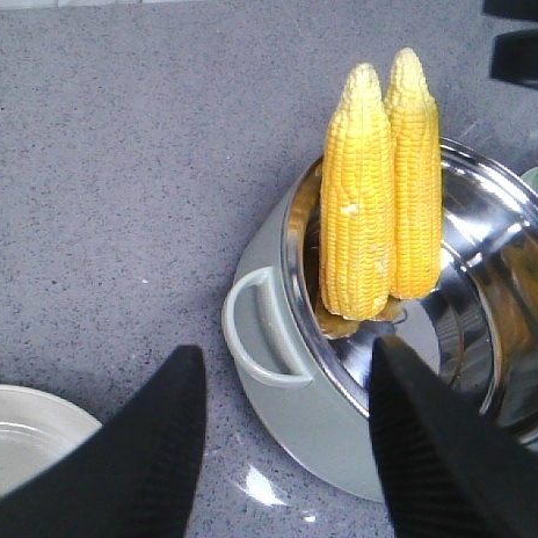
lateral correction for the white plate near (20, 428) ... Left
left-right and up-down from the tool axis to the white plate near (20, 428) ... 161 mm left; 168 mm down
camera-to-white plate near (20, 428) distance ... 355 mm
